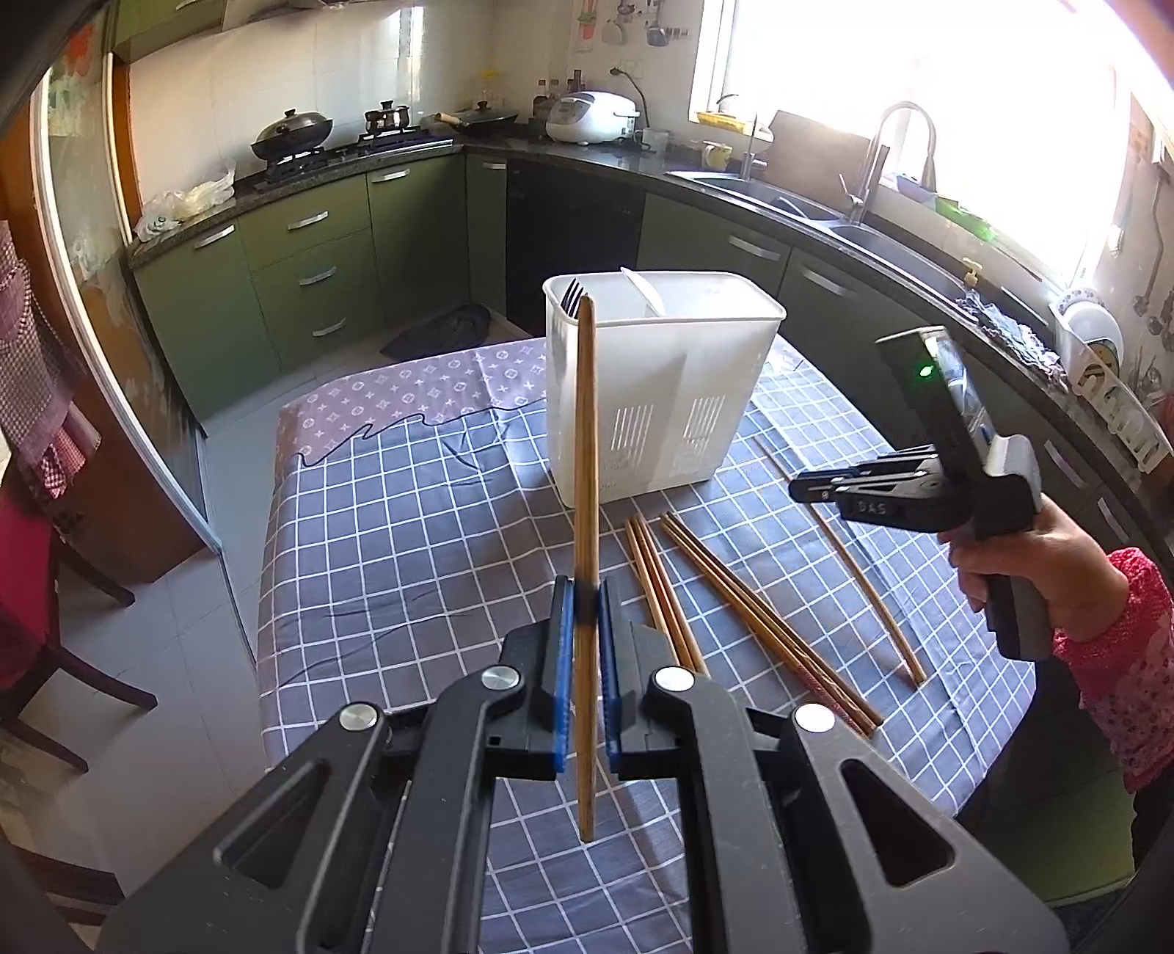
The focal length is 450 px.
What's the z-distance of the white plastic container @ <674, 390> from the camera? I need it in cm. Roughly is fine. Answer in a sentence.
Measured from the camera, the white plastic container @ <674, 390> is 27 cm away.

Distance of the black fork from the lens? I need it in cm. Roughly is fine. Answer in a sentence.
Along the camera's viewing axis, the black fork is 22 cm out.

